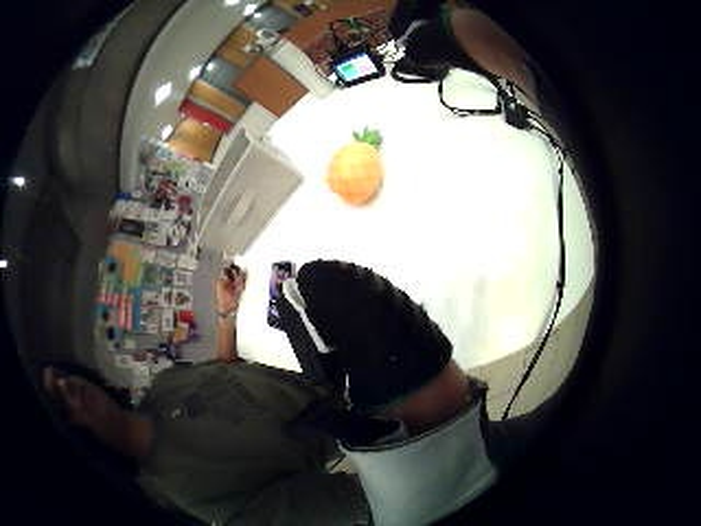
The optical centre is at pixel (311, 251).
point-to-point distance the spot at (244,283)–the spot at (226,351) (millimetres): 237
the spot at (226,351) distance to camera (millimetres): 459
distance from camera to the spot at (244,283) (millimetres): 489
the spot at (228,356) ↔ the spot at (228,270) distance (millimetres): 282
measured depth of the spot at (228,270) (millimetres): 468
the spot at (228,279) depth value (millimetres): 459
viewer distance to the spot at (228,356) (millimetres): 456
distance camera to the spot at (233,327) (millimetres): 481
